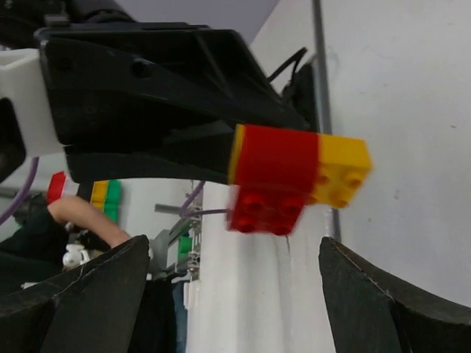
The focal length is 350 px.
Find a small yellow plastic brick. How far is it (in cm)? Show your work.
Pixel: (344, 165)
Endpoints: (336, 208), (347, 138)
Apparent size = √((347 - 336)² + (208 - 138)²) = 71 px
Physical size ≈ 3.5 cm
Depth = focal length · physical size / apparent size = 350 · 3.5 / 71 = 17.3 cm
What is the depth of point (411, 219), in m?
0.305
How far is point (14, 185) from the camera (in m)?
2.252
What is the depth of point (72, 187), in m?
2.092
